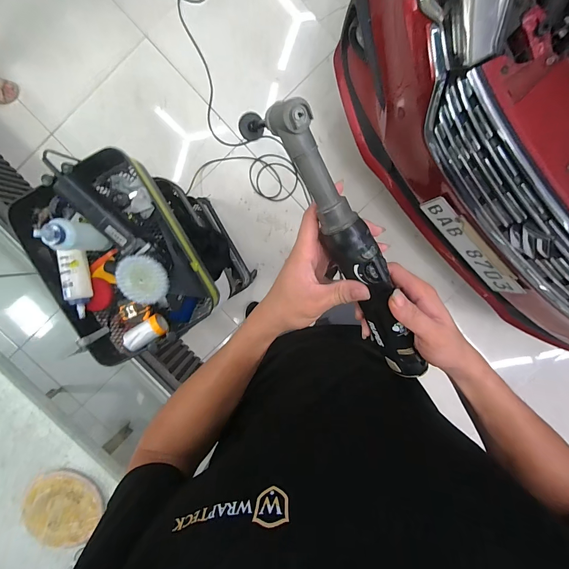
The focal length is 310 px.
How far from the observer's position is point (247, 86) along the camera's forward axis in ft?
4.523

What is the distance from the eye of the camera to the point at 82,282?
2.302ft

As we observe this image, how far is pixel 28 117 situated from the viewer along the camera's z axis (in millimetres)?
1382

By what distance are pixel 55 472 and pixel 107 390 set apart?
82.4 cm

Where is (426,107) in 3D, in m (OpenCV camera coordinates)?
(0.352, -0.438, 0.762)

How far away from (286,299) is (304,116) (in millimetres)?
167

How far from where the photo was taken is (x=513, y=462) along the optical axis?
35.0 cm

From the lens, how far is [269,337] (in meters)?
0.353

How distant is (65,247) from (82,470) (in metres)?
0.582

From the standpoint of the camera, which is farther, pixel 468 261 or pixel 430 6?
pixel 468 261

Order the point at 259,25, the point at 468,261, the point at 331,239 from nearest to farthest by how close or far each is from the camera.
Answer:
the point at 331,239
the point at 468,261
the point at 259,25

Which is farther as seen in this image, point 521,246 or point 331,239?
point 521,246

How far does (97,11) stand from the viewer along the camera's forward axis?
1.351 m

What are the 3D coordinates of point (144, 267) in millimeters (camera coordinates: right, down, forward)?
(-287, -35, 630)

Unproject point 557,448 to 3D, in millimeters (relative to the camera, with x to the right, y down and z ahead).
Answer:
(296, 178, 333)

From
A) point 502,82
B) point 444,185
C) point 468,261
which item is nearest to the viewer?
point 502,82

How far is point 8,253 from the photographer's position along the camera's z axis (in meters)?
1.290

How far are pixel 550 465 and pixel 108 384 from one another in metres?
1.701

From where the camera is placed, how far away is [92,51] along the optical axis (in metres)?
1.387

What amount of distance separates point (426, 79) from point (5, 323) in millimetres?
2529

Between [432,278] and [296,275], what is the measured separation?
1345 millimetres

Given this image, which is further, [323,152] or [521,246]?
[323,152]

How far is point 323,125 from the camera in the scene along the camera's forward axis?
4.783ft
